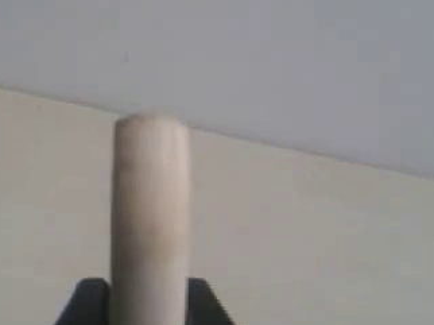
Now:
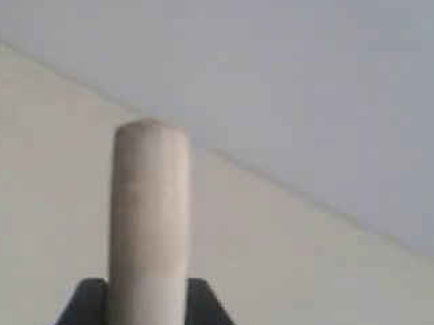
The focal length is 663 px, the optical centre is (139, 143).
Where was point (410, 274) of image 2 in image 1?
out of view
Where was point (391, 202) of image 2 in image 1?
[410, 126]
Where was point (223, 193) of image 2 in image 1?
[233, 167]
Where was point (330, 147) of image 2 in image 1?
[330, 86]
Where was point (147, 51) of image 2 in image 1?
[113, 43]
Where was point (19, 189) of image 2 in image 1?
[17, 219]
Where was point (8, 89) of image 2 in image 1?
out of view
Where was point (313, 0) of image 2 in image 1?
out of view
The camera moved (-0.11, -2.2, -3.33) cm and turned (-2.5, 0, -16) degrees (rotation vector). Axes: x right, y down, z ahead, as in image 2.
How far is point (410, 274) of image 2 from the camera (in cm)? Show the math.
Match in image 1: out of view, so can't triangulate
Depth by eye ≈ 46.3 cm
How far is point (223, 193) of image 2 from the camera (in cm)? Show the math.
Match in image 1: (233, 167)
Lens distortion: small
Corrected for the turn = (233, 167) rotated by (2.5, 0, 16) degrees = (227, 163)
Shift in y = 163 − 193 = -30 px
Pixels from centre = 163 − 143 = 20 px
Depth = (focal length × move down − pixels from centre × move ahead) ÷ shift = (663 × (-2.2) − 20 × (-3.33)) ÷ (-30) = (-1458.6 − (-66.6)) ÷ (-30) = -1392 ÷ (-30) = 46.4 cm
